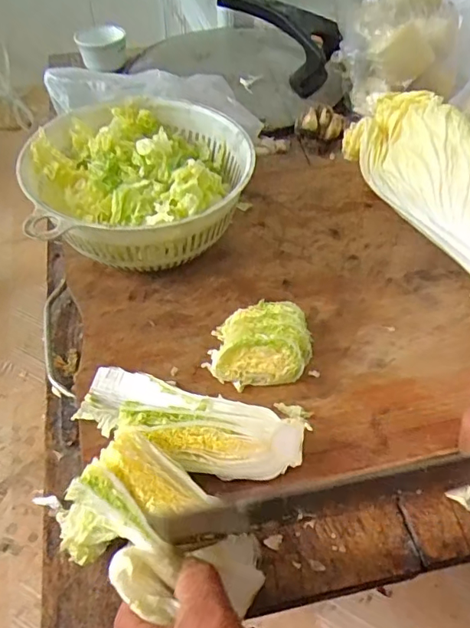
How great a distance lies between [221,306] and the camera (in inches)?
18.81

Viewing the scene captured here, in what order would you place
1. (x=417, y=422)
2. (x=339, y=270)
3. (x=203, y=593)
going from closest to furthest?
(x=203, y=593)
(x=417, y=422)
(x=339, y=270)

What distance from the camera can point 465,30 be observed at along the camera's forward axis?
727 millimetres

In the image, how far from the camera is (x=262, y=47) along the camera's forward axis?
0.801 metres

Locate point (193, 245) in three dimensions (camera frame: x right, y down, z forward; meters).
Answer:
(-0.037, -0.060, 0.466)

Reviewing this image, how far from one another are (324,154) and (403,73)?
144mm

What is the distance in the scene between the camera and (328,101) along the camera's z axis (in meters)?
0.768

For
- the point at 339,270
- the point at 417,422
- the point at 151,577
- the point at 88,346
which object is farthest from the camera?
the point at 339,270

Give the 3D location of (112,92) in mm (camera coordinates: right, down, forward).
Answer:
(-129, -233, 569)

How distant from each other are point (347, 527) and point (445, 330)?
19.9cm

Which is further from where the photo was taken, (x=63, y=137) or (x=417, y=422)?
(x=63, y=137)

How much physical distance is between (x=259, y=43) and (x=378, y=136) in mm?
337

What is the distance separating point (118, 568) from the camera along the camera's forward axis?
27.9cm

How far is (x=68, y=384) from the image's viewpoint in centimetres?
43.9

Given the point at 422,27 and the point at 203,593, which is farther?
the point at 422,27

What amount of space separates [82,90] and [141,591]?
19.58 inches

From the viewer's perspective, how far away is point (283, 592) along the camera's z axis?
33.1 centimetres

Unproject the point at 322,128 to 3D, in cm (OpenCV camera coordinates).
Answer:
(10.9, -23.0, 66.4)

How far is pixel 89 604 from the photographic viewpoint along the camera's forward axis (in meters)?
0.327

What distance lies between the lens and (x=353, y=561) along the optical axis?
345mm

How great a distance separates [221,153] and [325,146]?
19.9 centimetres

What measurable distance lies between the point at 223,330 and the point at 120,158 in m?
0.188
